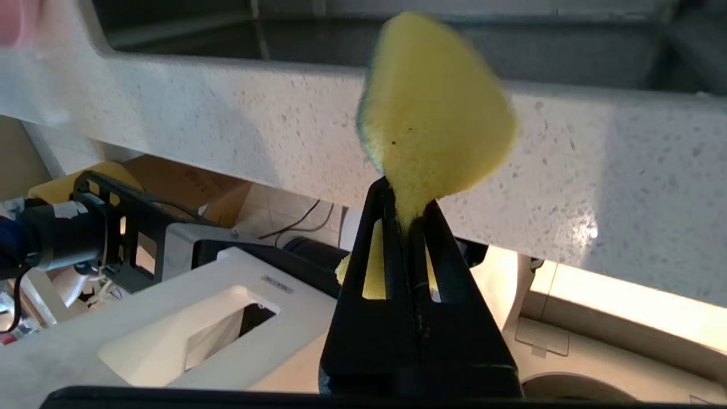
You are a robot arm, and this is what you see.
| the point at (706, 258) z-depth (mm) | 181 |
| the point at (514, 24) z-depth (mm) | 347 |
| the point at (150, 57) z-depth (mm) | 329 |
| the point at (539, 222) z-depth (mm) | 214 |
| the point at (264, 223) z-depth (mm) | 1783 |
